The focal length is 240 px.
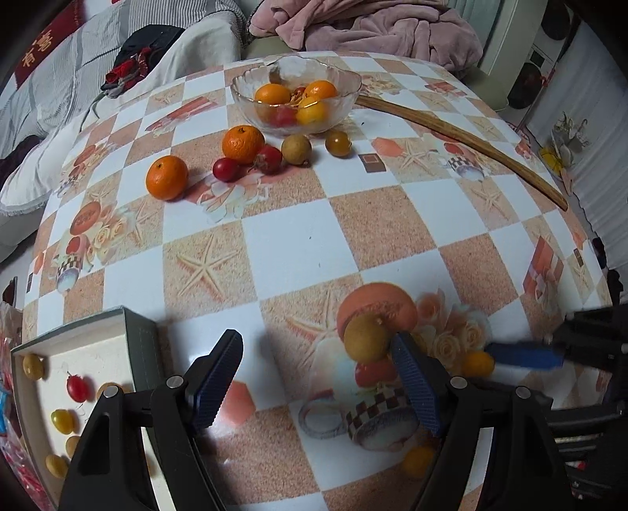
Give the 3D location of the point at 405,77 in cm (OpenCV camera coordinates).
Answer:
(15.1, -32.4, 29.5)

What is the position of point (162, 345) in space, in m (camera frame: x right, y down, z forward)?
(-0.100, 0.050, 0.129)

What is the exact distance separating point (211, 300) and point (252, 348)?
0.041 metres

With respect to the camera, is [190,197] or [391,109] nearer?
[190,197]

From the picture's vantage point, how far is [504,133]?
0.847ft

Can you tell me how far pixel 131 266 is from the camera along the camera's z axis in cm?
15.0

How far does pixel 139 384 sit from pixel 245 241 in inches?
4.51

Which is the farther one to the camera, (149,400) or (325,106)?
(325,106)

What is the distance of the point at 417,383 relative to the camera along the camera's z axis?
80mm

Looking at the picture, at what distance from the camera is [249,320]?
140 millimetres

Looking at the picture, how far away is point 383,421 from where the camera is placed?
0.118 metres

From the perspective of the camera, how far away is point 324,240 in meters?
0.163

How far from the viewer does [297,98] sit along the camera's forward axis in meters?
0.201

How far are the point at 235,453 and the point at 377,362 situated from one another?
0.338 ft

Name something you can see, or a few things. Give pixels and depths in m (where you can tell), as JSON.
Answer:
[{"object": "glass bowl", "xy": [236, 88]}, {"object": "red tomato", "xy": [373, 372], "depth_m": 0.130}, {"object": "long wooden stick", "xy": [463, 137], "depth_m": 0.220}, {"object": "brown round fruit", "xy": [365, 338], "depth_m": 0.119}, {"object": "grey-walled box", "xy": [137, 338], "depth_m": 0.104}]

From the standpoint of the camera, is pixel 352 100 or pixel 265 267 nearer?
pixel 265 267

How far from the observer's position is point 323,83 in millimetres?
199

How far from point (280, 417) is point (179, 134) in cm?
28.9
